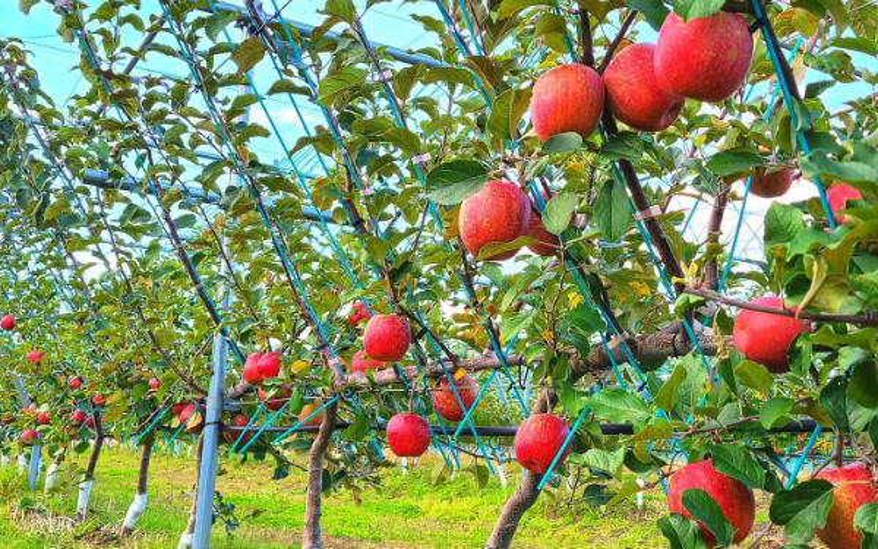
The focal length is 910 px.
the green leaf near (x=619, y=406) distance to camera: 1083 mm
